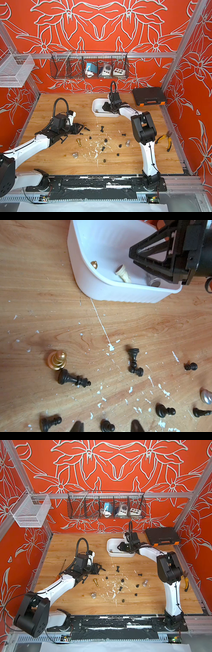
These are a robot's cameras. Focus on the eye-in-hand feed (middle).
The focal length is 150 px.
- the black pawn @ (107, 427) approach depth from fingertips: 2.6 inches
